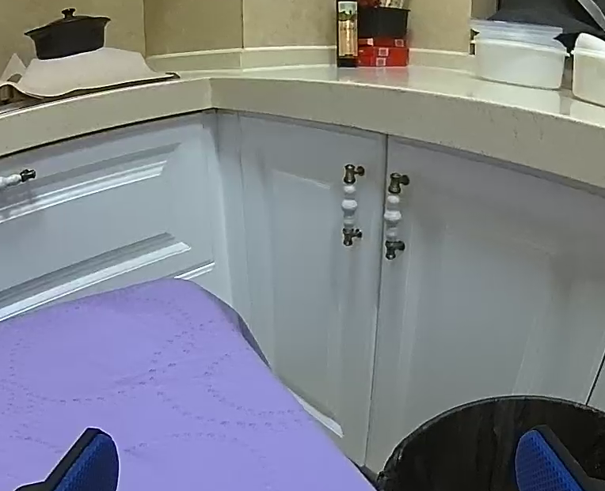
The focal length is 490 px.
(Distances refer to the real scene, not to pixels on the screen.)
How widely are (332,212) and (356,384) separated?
0.311 metres

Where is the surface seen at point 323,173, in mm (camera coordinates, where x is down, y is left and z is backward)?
(-110, -31, -741)

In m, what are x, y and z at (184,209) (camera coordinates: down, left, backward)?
(-0.072, 0.230, -0.933)

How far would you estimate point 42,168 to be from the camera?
0.713m

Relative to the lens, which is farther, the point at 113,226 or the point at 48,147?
the point at 113,226

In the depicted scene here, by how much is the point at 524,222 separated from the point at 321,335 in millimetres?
458

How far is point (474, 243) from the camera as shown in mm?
577

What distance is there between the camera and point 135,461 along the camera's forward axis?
270 millimetres

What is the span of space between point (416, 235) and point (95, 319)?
1.365 ft

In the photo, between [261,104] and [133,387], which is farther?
[261,104]

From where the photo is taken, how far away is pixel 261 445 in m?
0.286

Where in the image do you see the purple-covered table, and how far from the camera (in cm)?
(1,420), 29.6 cm

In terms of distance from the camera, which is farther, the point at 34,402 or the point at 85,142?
the point at 85,142

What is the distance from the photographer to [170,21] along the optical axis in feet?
3.848

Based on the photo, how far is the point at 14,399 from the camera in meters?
0.319

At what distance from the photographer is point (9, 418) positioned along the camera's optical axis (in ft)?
0.981

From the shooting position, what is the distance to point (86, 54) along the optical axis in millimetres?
887

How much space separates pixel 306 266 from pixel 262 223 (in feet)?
0.429
